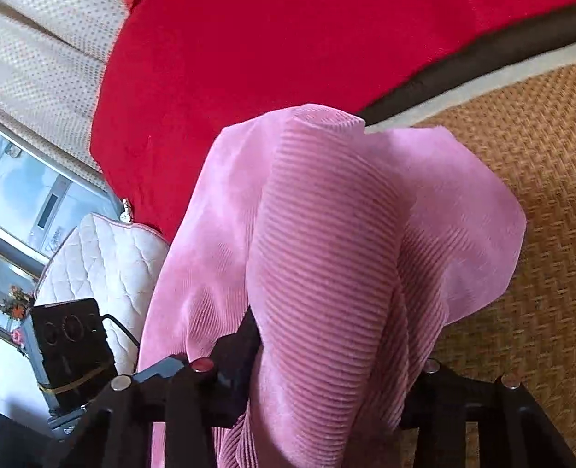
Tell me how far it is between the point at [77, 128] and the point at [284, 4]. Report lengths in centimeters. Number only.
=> 95.4
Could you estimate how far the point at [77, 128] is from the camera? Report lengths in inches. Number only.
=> 31.8
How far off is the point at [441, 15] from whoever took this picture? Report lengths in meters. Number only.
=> 0.198
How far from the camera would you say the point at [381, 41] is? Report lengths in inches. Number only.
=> 10.1
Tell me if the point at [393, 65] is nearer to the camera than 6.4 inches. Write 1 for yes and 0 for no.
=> 0
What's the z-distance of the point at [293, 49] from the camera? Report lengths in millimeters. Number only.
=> 327
